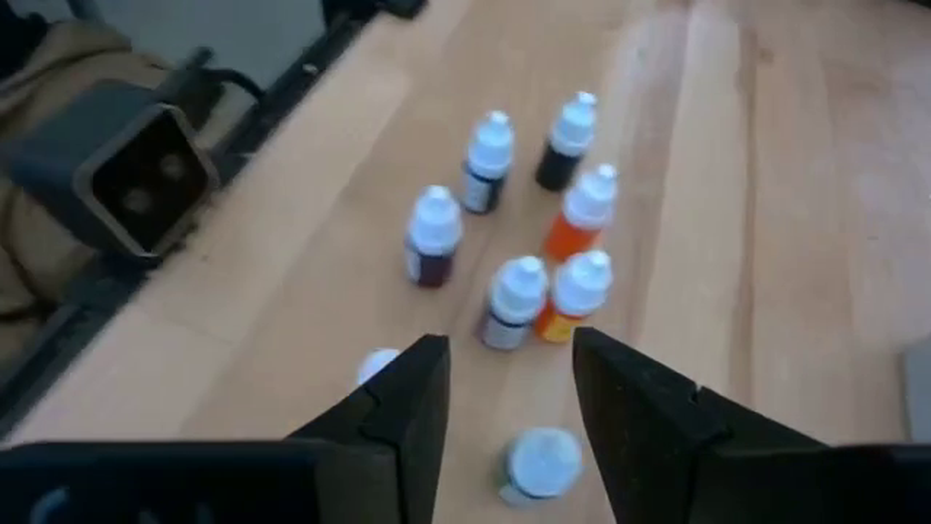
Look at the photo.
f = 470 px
Are the parallel jaws to the left of the small white-capped bottle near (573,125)? Write 1 for yes and 0 for no.
Answer: 1
Relative to the white cap near (434,226), is the gripper positioned on the left or the right in this image?
Answer: right
Should the small white-capped bottle go down or up in the frame in order to reach the white cap near (434,226)?
Answer: down
Is advancing the gripper 3.2 inches too little to take its fingertips up to the white cap near (434,226)? Write 1 for yes and 0 for no.
Answer: 0
